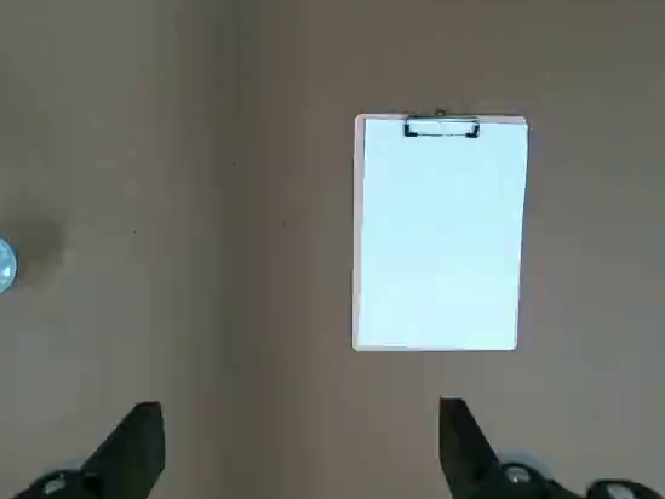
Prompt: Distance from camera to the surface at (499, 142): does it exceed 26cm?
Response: Yes

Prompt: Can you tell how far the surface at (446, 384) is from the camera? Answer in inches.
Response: Maybe 25.0in.

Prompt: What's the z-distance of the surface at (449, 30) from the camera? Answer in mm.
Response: The surface at (449, 30) sits about 585mm away.

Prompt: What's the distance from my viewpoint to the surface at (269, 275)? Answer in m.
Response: Around 0.616m.

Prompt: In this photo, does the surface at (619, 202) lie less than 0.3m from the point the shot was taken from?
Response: No

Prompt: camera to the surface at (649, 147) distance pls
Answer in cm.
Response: 60.7cm, roughly.

